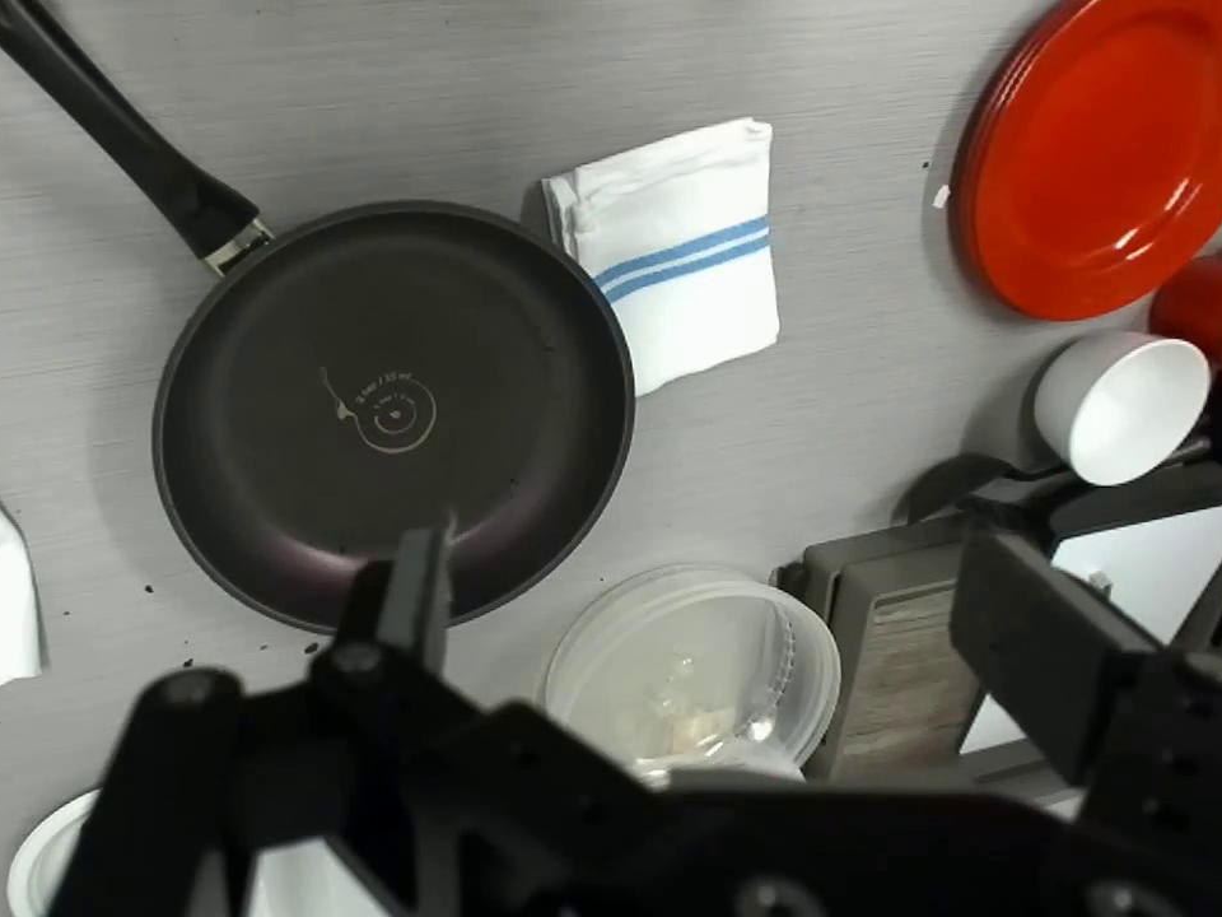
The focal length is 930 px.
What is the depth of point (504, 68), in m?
0.556
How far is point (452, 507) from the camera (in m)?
0.679
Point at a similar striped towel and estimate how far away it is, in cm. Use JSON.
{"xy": [685, 266], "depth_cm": 62.4}
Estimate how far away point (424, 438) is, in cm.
65.0
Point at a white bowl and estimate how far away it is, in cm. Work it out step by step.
Position in the image: (1120, 408)
Edges: (1066, 347), (1176, 448)
Span in the image = sqrt((1176 - 1066)^2 + (448 - 347)^2) = 149 px
Real span: about 11.7 cm
Depth = focal length * real span / span in the image = 930 * 11.7 / 149 = 73.0 cm
